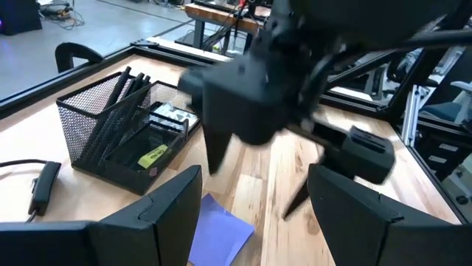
After going 20 centimetres forward, am I still short of the purple notepad? Answer yes or no. no
Would a move to the left bring the gripper in line with the organizer @ (112, 134)? Answer yes or no. yes
Does the purple notepad appear on the left or right relative to the tool tip? I'd say left.
